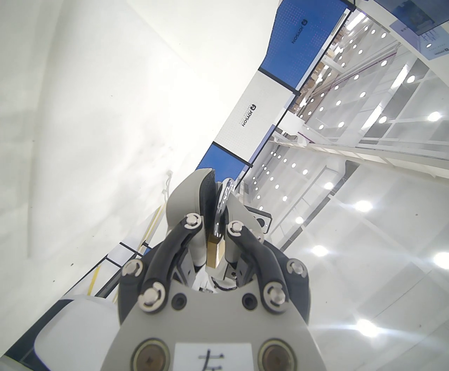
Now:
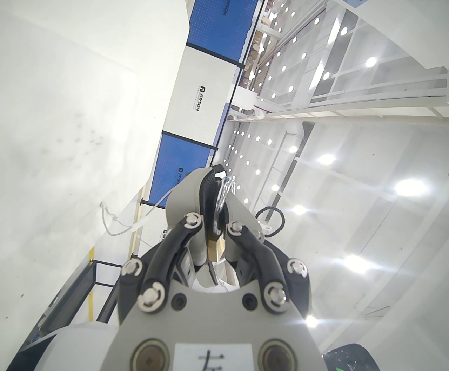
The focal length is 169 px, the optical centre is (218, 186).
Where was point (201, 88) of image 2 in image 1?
[252, 105]
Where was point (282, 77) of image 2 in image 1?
[334, 111]
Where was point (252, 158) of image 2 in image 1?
[282, 183]
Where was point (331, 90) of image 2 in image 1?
[385, 136]
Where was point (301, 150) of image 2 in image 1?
[338, 189]
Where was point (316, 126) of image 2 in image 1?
[360, 168]
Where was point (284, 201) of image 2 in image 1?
[305, 237]
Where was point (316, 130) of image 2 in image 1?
[358, 172]
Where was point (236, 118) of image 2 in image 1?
[276, 140]
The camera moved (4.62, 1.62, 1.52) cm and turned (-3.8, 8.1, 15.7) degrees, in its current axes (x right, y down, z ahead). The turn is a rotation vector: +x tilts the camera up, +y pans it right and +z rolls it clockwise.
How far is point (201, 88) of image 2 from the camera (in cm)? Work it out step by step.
Match in image 1: (252, 105)
Lens distortion: small
With the camera's turn undone = (252, 105) rotated by (3.8, -8.1, -15.7) degrees = (204, 89)
Shift in x = 204 − 201 = 3 px, too small to triangulate
Depth by eye ≈ 256.9 cm
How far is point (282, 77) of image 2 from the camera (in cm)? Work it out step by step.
Match in image 1: (334, 111)
Lens distortion: small
With the camera's turn undone = (334, 111) rotated by (3.8, -8.1, -15.7) degrees = (281, 79)
Shift in y = 79 − 77 = 2 px, too small to triangulate
Depth by eye ≈ 627.0 cm
